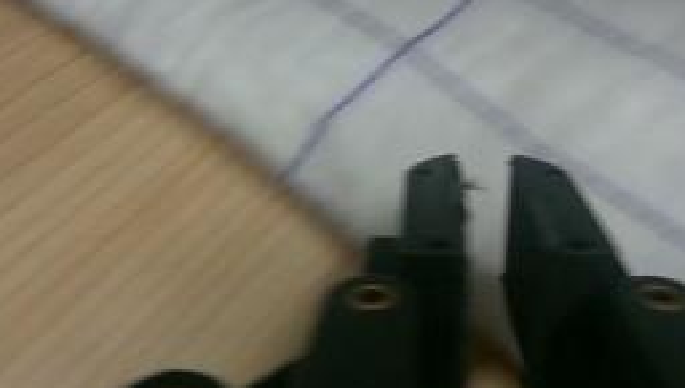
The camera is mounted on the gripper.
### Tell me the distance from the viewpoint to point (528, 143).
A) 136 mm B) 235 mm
A)

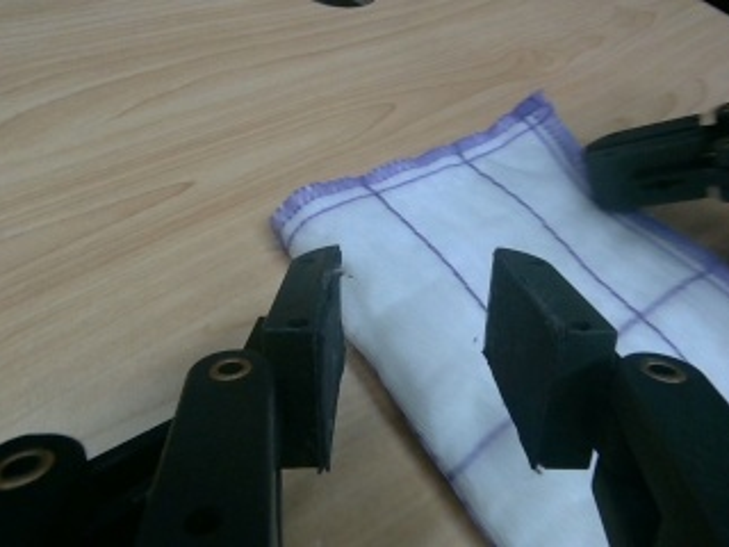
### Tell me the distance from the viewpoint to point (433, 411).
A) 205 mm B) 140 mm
B)

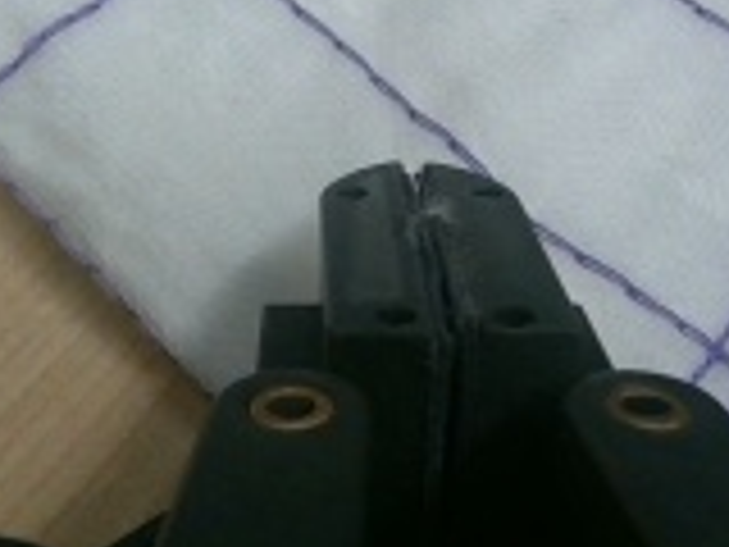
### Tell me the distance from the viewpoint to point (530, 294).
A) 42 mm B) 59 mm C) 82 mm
C)

